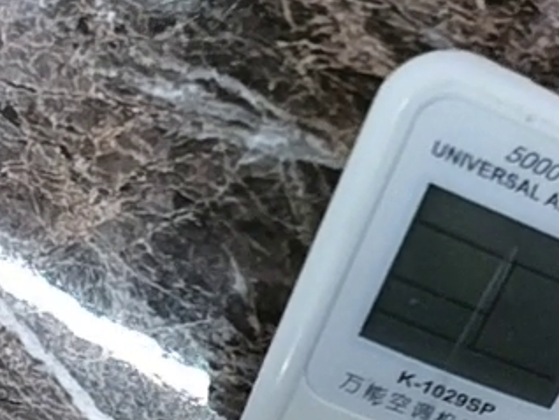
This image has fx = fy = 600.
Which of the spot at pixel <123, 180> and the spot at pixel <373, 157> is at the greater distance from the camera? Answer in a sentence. Of the spot at pixel <123, 180> and the spot at pixel <373, 157>, the one with the larger depth is the spot at pixel <123, 180>.
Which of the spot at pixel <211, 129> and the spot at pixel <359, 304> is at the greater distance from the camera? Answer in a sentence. Of the spot at pixel <211, 129> and the spot at pixel <359, 304>, the one with the larger depth is the spot at pixel <211, 129>.
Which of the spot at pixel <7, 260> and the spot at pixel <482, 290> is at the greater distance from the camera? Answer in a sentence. Of the spot at pixel <7, 260> and the spot at pixel <482, 290>, the one with the larger depth is the spot at pixel <7, 260>.
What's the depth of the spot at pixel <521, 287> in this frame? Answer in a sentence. The range from the camera to the spot at pixel <521, 287> is 7.2 centimeters.
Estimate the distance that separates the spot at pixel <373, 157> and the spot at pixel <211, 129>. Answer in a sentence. A straight line from the spot at pixel <373, 157> to the spot at pixel <211, 129> would be 3.6 centimeters long.
